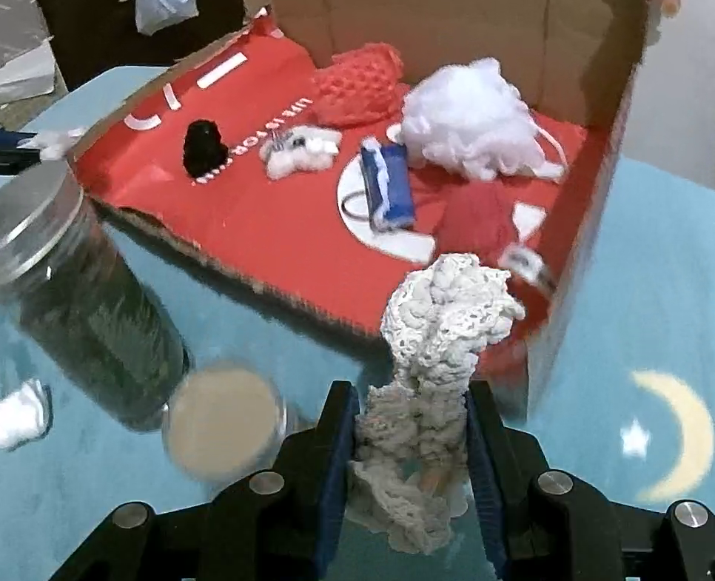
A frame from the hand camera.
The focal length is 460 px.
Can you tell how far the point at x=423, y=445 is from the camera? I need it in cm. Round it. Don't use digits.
Eleven centimetres.
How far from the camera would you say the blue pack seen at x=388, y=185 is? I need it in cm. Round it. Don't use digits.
Twenty-seven centimetres.
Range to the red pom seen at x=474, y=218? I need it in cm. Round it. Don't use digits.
Twenty-two centimetres.
